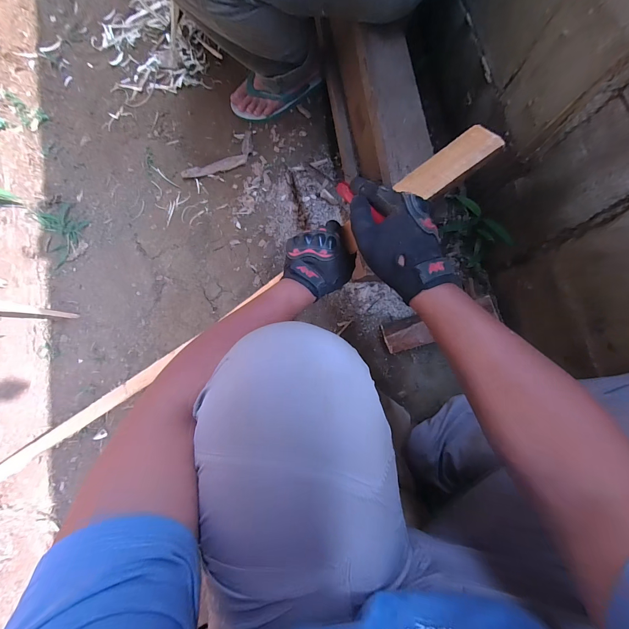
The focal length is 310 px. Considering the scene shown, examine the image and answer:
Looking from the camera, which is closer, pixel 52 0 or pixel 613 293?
pixel 613 293

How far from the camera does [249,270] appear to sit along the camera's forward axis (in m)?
0.760

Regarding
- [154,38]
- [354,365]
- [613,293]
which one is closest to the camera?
[354,365]

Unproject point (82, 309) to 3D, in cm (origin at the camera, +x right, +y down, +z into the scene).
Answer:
(-56.8, -1.3, 75.3)

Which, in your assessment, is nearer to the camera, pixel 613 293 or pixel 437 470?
pixel 613 293

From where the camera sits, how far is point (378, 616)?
244mm

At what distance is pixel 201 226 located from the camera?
0.777m

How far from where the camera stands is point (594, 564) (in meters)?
0.214

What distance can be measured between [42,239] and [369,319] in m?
0.842

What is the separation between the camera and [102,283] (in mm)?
761

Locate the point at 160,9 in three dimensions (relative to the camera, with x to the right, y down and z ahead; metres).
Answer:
(-0.393, -0.780, 0.785)

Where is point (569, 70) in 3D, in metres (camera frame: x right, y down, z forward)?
(0.387, -0.371, 0.467)

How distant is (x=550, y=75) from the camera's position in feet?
1.642

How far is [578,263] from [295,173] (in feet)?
2.060

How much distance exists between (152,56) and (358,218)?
83.6 cm

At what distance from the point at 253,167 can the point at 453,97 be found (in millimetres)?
520

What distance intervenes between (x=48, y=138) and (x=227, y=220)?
53.4 centimetres

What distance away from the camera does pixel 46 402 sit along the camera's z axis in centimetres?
71.5

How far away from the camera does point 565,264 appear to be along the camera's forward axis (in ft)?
1.751

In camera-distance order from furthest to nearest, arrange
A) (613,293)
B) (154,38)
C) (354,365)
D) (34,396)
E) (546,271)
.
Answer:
1. (154,38)
2. (34,396)
3. (546,271)
4. (613,293)
5. (354,365)

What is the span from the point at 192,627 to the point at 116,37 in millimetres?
1185

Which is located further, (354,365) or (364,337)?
(364,337)

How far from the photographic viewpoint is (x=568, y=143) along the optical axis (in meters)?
0.487
